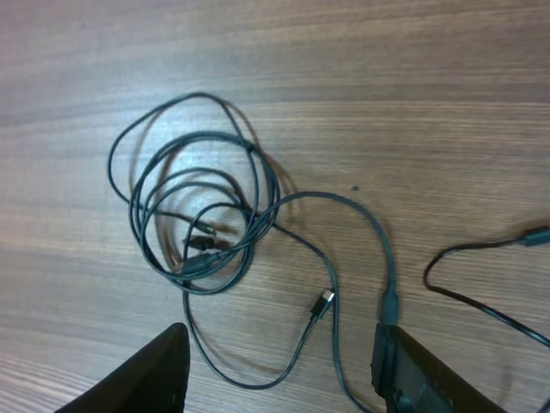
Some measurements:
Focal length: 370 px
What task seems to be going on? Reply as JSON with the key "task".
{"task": "handling or sorting cables"}
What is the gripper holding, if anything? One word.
Nothing
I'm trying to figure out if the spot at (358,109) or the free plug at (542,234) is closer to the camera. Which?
the free plug at (542,234)
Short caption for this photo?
Dark cables lie coiled and loose on a wooden surface below a black gripper.
